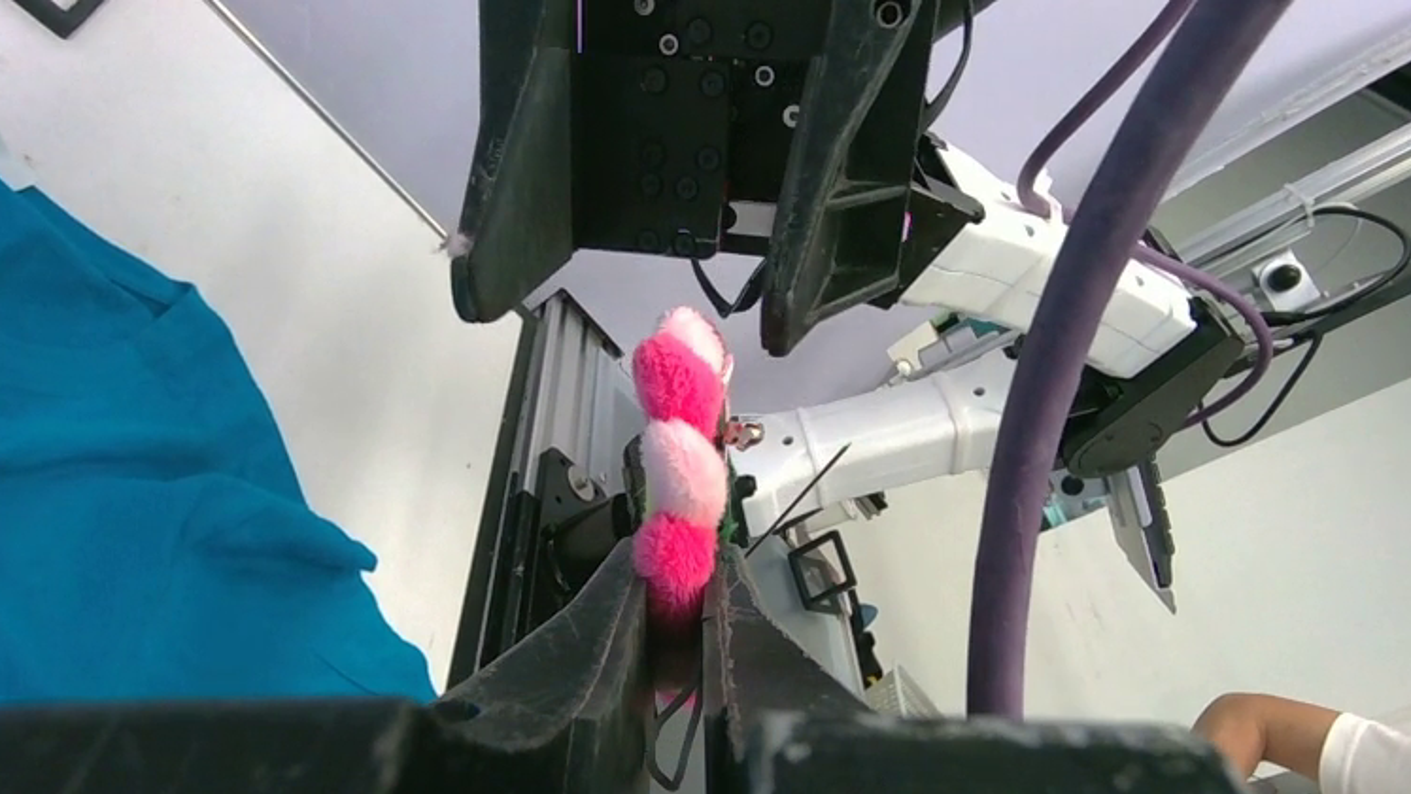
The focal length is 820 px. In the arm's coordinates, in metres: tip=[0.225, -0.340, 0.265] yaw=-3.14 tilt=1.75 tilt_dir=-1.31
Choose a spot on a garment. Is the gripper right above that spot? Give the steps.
Garment: pixel (135, 571)
Where the gripper would land: below the picture
Offset right in the picture ~ -0.035 m
Offset up in the picture ~ 0.118 m
Picture right, in the arm's axes = (cos(yaw), sin(yaw)) = (cos(-3.14), sin(-3.14)) = (-1.000, -0.002)
Picture up, in the arm's axes = (-sin(yaw), cos(yaw)) = (0.002, -1.000)
Move = offset right * picture right + offset up * picture up = -0.035 * (-1.000, -0.002) + 0.118 * (0.002, -1.000) = (0.035, -0.118) m
Target = tip + move = (0.225, -0.340) + (0.035, -0.118) = (0.260, -0.458) m
Distance to move = sqrt(0.035**2 + (-0.118)**2) = 0.123 m
Lined up (within 0.02 m)? 0.123 >= 0.02, so no
